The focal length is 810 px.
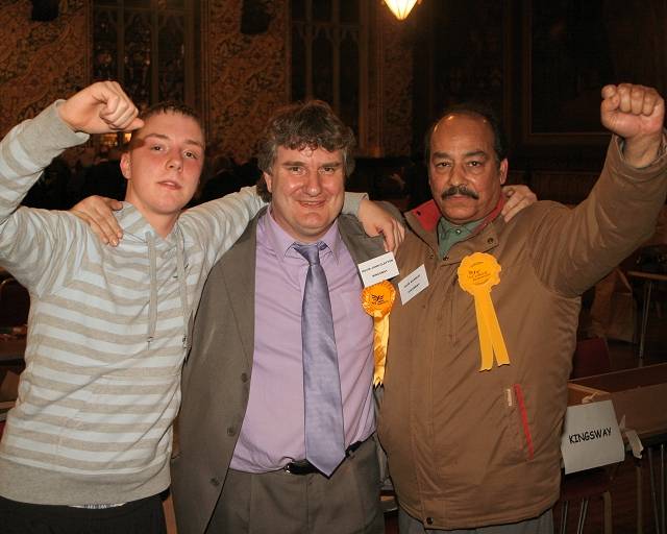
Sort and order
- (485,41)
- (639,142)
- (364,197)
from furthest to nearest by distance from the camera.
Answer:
(485,41) > (364,197) > (639,142)

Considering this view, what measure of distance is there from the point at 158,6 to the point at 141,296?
12.1 metres

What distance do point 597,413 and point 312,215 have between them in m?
1.26

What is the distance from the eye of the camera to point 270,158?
8.13 ft

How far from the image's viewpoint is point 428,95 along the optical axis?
47.0 ft

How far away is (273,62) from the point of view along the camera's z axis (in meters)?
13.6

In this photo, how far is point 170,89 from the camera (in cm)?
1309

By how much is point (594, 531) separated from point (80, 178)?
8.53 meters

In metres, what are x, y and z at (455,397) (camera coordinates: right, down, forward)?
(0.35, 0.37, 2.29)

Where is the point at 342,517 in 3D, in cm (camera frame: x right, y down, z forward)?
(3, 73, 236)

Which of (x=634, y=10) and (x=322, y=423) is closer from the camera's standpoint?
(x=322, y=423)

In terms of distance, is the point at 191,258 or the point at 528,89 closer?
the point at 191,258

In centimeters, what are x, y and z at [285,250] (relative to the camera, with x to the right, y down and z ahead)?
(-15, -5, 246)

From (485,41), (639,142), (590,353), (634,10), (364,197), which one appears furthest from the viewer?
(485,41)

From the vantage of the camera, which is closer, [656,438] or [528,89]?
[656,438]

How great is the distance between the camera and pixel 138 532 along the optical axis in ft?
6.46

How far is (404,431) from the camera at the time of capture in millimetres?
2365

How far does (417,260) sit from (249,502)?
0.87 meters

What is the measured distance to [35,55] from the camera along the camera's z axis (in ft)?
39.1

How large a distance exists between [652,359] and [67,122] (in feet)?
21.6

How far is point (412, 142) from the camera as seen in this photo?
14.9 meters

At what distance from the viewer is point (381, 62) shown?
577 inches

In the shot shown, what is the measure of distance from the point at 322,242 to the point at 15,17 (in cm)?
1087
